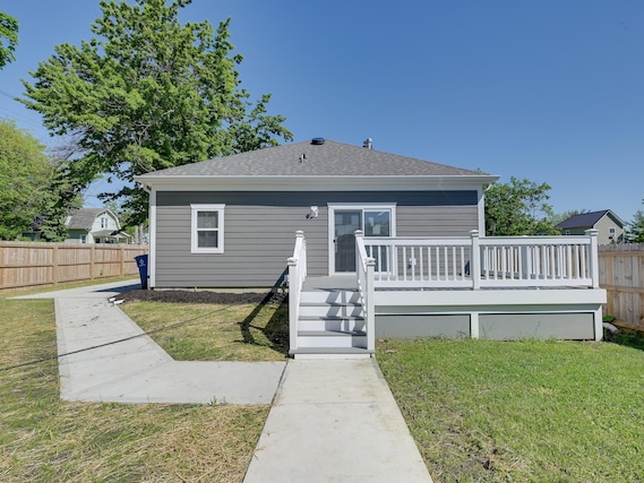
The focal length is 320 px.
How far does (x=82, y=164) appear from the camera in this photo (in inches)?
562

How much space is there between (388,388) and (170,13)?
71.2 ft

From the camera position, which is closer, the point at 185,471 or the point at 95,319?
the point at 185,471

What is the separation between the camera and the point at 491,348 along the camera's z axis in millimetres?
4615

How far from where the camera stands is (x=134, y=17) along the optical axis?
1675cm

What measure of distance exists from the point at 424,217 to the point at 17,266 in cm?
1351

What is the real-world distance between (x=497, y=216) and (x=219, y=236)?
22.5 m

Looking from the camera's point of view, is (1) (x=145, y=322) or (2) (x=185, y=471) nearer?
(2) (x=185, y=471)

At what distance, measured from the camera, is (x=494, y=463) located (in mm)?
2091

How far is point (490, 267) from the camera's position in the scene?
28.9 ft

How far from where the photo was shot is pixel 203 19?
708 inches

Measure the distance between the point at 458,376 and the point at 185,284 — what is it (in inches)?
295

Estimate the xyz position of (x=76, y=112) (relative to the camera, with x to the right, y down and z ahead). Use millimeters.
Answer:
(-10387, -5460, 13813)

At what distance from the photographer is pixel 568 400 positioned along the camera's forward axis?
2960mm

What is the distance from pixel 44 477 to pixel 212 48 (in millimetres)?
21142

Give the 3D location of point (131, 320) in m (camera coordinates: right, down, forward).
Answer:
(-3.76, 1.57, 6.44)

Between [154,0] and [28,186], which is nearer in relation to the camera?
[154,0]

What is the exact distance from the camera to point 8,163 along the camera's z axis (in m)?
25.0

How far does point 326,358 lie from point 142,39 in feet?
63.6

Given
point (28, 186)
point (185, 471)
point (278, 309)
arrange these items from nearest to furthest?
point (185, 471), point (278, 309), point (28, 186)

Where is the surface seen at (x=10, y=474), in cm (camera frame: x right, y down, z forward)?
(-194, 146, 204)

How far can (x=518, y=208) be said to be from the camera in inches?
973

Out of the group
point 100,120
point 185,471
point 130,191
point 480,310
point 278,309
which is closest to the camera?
point 185,471
